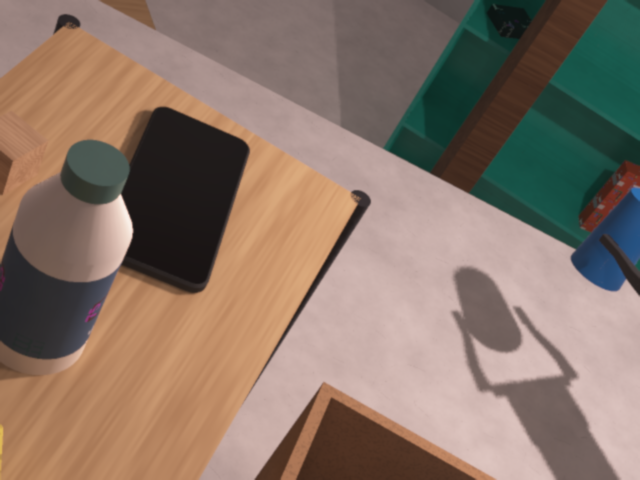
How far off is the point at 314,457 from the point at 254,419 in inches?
7.47

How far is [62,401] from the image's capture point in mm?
587

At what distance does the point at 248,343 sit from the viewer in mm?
666

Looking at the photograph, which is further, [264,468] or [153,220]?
[264,468]

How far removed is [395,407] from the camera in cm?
123.6

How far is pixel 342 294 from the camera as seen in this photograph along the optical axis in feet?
4.333

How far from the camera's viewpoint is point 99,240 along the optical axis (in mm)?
529

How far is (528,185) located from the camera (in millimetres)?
2377

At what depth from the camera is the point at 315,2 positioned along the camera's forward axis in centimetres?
305.4

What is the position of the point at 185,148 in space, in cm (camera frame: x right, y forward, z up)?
(-9.1, 74.6, 6.2)

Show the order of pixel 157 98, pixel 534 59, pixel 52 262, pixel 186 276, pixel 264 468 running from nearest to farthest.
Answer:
pixel 52 262 < pixel 186 276 < pixel 157 98 < pixel 264 468 < pixel 534 59

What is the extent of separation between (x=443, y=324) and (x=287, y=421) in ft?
0.932

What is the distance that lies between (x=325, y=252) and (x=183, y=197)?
104mm

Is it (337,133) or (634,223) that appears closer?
(634,223)

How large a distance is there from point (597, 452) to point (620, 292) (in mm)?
305

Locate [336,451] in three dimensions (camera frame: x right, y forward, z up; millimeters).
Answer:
(14, 953, -183)

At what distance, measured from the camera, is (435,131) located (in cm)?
237.0
